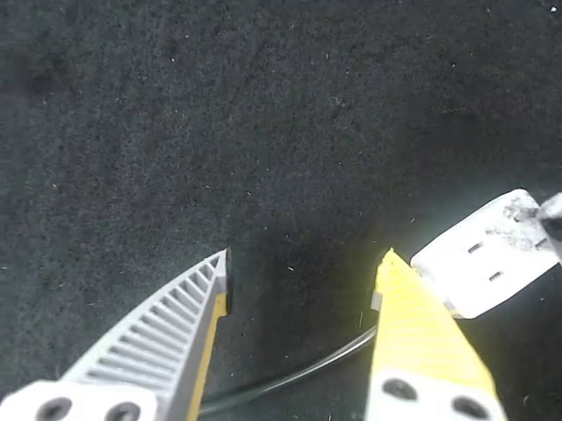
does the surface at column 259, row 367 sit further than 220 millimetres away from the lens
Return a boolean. false
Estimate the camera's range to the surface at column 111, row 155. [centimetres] 15.2 centimetres
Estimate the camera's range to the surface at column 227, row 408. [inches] 5.7 inches
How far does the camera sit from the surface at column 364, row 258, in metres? 0.154 metres
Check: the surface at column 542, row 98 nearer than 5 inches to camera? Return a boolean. false
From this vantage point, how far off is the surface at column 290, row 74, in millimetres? 159 millimetres
